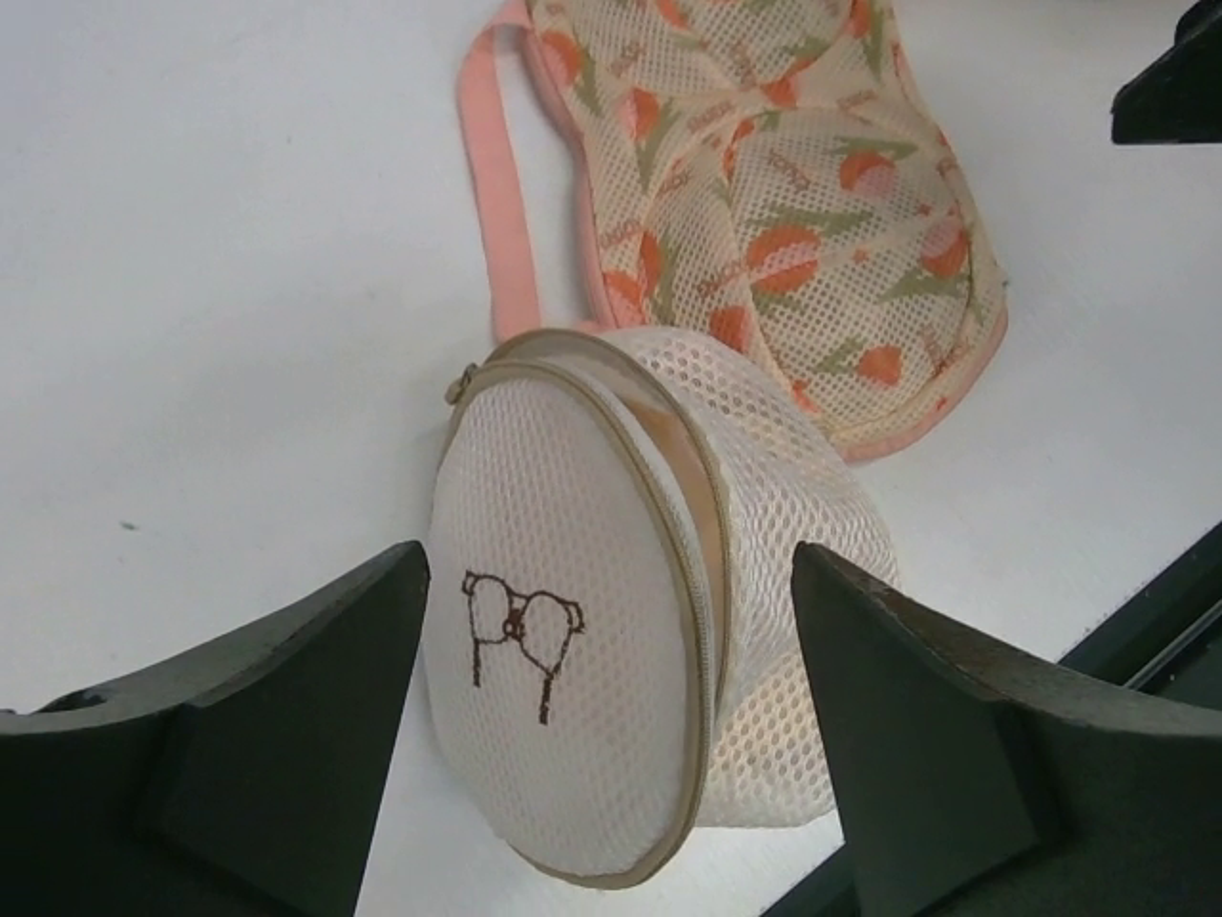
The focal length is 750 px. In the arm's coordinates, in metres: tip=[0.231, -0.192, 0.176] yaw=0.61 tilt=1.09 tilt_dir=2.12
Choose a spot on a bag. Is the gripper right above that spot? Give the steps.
Bag: at (634, 486)
Going straight down, the gripper lands at: (590, 572)
Error right in the picture ≈ 0.010 m
Error up in the picture ≈ 0.020 m
Picture right, in the arm's axes = (cos(yaw), sin(yaw)) = (cos(0.61), sin(0.61)) = (0.820, 0.573)
Picture up, in the arm's axes = (-sin(yaw), cos(yaw)) = (-0.573, 0.820)
Move = error right × picture right + error up × picture up = 0.010 × (0.820, 0.573) + 0.020 × (-0.573, 0.820) = (-0.003, 0.022) m
New position = tip + move = (0.231, -0.192) + (-0.003, 0.022) = (0.228, -0.170) m
Distance to move = √((-0.003)² + 0.022²) = 0.022 m
Lined up (within 0.02 m)? 0.022 ≥ 0.02, so no
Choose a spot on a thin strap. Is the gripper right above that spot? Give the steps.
Thin strap: at (485, 132)
Going straight down, the gripper lands at: (590, 572)
Error right in the picture ≈ -0.041 m
Error up in the picture ≈ 0.209 m
Picture right, in the arm's axes = (cos(yaw), sin(yaw)) = (cos(0.61), sin(0.61)) = (0.820, 0.573)
Picture up, in the arm's axes = (-sin(yaw), cos(yaw)) = (-0.573, 0.820)
Move = error right × picture right + error up × picture up = -0.041 × (0.820, 0.573) + 0.209 × (-0.573, 0.820) = (-0.153, 0.148) m
New position = tip + move = (0.231, -0.192) + (-0.153, 0.148) = (0.078, -0.044) m
Distance to move = √((-0.153)² + 0.148²) = 0.213 m
Lined up (within 0.02 m)? 0.213 ≥ 0.02, so no
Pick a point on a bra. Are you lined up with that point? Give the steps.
Bra: at (774, 199)
Going straight down, the gripper lands at: (590, 572)
Error right in the picture ≈ 0.079 m
Error up in the picture ≈ 0.153 m
Picture right, in the arm's axes = (cos(yaw), sin(yaw)) = (cos(0.61), sin(0.61)) = (0.820, 0.573)
Picture up, in the arm's axes = (-sin(yaw), cos(yaw)) = (-0.573, 0.820)
Move = error right × picture right + error up × picture up = 0.079 × (0.820, 0.573) + 0.153 × (-0.573, 0.820) = (-0.023, 0.171) m
New position = tip + move = (0.231, -0.192) + (-0.023, 0.171) = (0.208, -0.021) m
Distance to move = √((-0.023)² + 0.171²) = 0.173 m
Lined up (within 0.02 m)? 0.173 ≥ 0.02, so no
